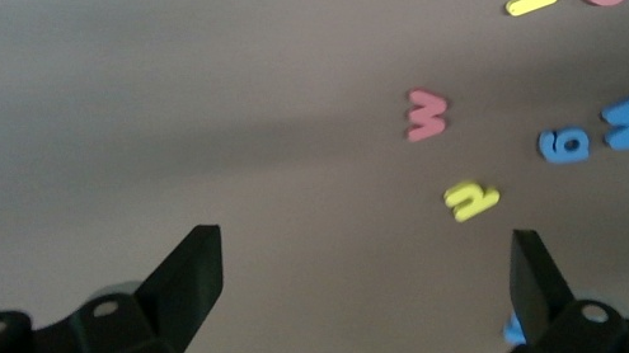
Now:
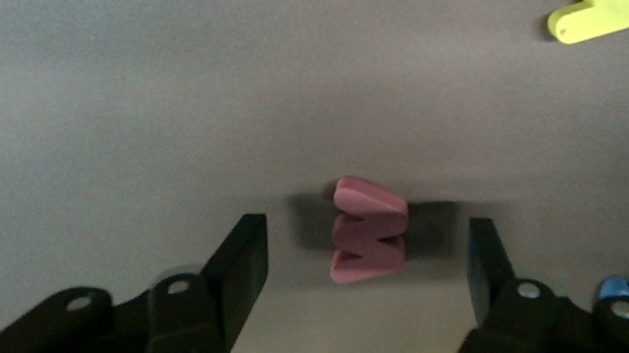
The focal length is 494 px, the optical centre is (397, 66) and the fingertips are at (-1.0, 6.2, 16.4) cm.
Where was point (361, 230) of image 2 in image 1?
[423, 112]
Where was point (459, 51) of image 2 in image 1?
[466, 22]
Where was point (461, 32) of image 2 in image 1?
[467, 13]
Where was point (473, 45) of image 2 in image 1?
[473, 19]
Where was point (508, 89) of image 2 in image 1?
[490, 39]
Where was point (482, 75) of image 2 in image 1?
[478, 33]
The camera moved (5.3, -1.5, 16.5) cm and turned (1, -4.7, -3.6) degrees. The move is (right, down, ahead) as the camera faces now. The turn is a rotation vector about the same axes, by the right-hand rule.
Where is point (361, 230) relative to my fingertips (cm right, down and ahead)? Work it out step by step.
Same point in image 1: (423, 112)
Lens distortion: small
Without the rotation = (423, 112) rotated by (-1, 4.7, 3.6) degrees = (461, 124)
Disparity in y = 124 − 230 = -106 px
Pixels from centre = 124 − 66 = 58 px
Depth = (focal length × move down − pixels from centre × move ahead) / disparity = (494 × (-1.5) − 58 × 16.5) / (-106) = (-741 − 957) / (-106) = -1698 / (-106) = 16.0 cm
Right of the camera = (x − centre x) × depth / focal length = (361 − 397) × 16.0 / 494 = -1.2 cm
Down from the camera = (y − centre y) × depth / focal length = (230 − 66) × 16.0 / 494 = 5.3 cm
From the fingertips = (right, down, depth) − fingertips = (-1.2, 5.3, 16.0) − (-1.0, 6.2, 16.4) = (-0.2, -0.9, -0.4) cm
Between the fingers? yes
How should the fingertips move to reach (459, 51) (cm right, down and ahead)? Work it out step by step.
Same point in image 1: (466, 22)
Lens distortion: small
Without the rotation = (466, 22) rotated by (-1, 4.7, 3.6) degrees = (510, 36)
Disparity in x = 510 − 459 = 51 px
Pixels from centre = 510 − 397 = 113 px
Depth = (focal length × move right − pixels from centre × move ahead) / disparity = (494 × 5.3 − 113 × 16.5) / 51 = (2618.2 − 1864.5) / 51 = 753.7 / 51 = 14.8 cm
Right of the camera = (x − centre x) × depth / focal length = (459 − 397) × 14.8 / 494 = 1.9 cm
Down from the camera = (y − centre y) × depth / focal length = (51 − 66) × 14.8 / 494 = -0.4 cm
From the fingertips = (right, down, depth) − fingertips = (1.9, -0.4, 14.8) − (-1.0, 6.2, 16.4) = (2.9, -6.6, -1.6) cm
Between the fingers? no
